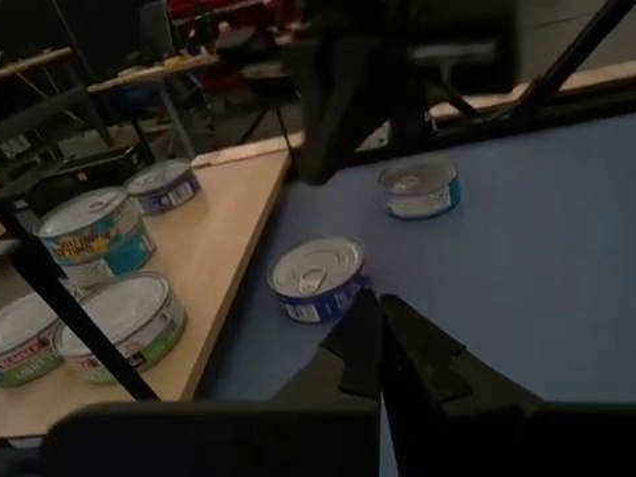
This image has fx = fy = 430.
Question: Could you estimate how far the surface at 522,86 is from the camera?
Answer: Roughly 61 cm from the viewpoint.

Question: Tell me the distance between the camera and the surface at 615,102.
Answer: About 49 cm.

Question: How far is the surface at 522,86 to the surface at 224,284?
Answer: 52 cm

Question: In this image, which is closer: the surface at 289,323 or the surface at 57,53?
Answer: The surface at 289,323.

